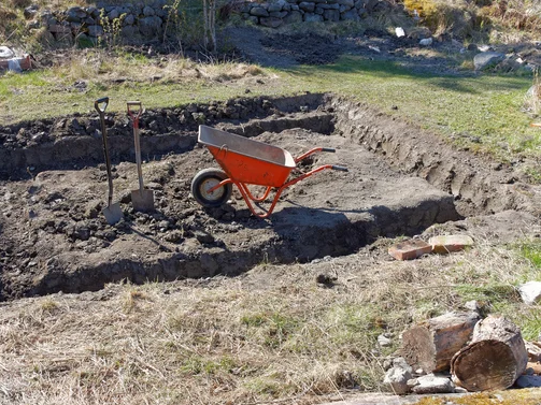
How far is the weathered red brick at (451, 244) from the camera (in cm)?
539.1
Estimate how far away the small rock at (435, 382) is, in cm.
329.7
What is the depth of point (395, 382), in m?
3.441
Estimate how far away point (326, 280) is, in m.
4.863
